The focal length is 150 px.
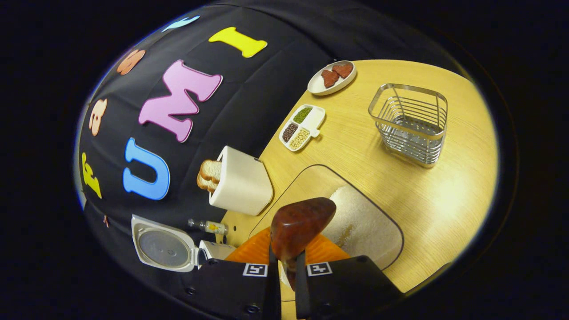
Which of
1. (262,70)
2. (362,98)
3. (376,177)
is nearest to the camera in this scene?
(376,177)

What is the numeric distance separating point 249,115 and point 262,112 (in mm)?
64

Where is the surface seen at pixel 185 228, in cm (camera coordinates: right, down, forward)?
(-60.1, 44.3, 60.7)

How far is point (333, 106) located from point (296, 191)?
0.930ft

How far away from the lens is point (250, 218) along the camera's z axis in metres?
0.44

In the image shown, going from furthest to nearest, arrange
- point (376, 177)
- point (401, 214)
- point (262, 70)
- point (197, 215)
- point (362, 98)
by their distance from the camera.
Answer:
point (197, 215), point (262, 70), point (362, 98), point (376, 177), point (401, 214)

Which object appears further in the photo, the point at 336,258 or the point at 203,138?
the point at 203,138

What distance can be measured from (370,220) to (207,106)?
0.67 metres

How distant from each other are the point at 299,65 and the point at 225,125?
0.51 m

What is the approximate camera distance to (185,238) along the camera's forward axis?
0.30 m

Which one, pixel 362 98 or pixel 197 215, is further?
pixel 197 215

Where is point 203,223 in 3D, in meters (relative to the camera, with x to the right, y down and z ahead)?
(-0.350, 0.292, 0.483)

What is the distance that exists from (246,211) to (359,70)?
0.61m

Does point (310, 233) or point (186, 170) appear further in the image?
point (186, 170)

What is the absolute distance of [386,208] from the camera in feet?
0.55

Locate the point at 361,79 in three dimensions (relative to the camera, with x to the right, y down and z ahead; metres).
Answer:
(0.218, -0.277, 0.299)

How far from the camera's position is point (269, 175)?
0.46 metres

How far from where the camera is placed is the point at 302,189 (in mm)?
328

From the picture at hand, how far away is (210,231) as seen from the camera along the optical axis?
1.611 ft

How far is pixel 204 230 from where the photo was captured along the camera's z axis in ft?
1.57

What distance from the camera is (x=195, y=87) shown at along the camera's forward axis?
0.43 metres

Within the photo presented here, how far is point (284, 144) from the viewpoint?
44.8 centimetres

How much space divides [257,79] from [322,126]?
42.1cm
